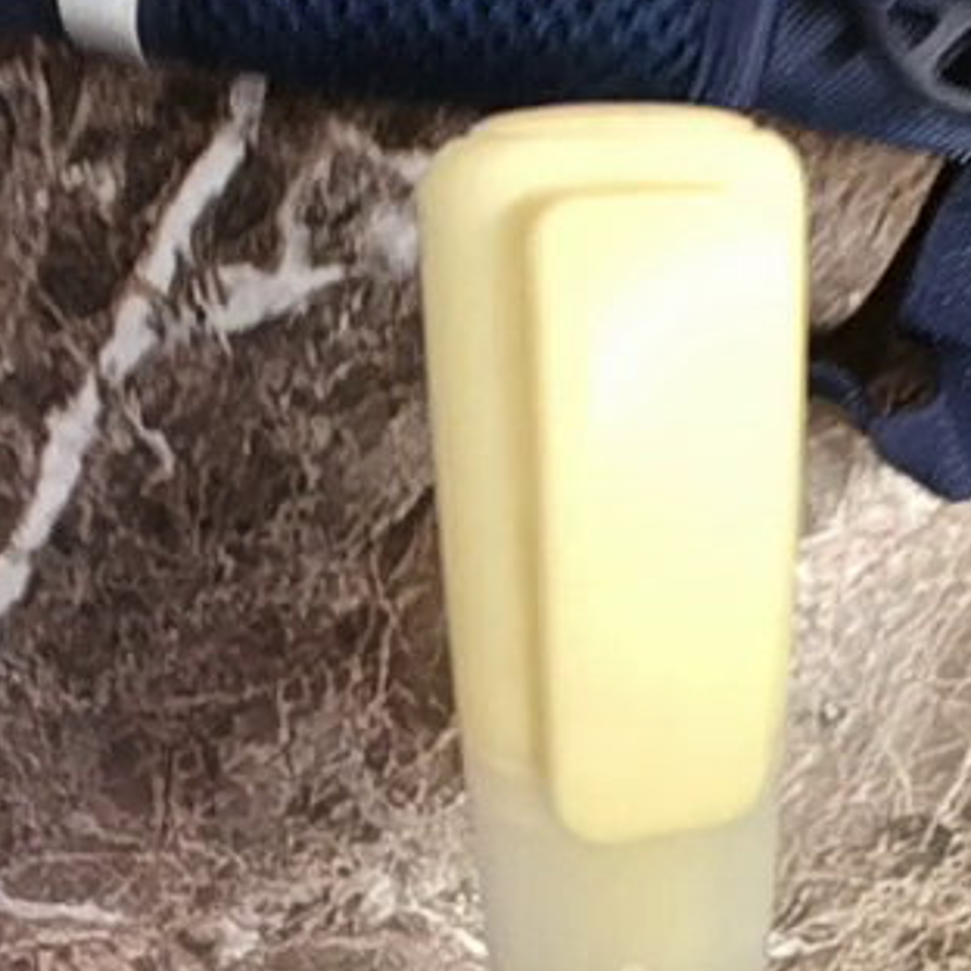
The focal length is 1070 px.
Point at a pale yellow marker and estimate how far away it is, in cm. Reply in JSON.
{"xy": [614, 515], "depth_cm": 5.5}
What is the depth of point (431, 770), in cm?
15.3
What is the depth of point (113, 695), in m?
0.145
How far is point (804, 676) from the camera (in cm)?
16.0
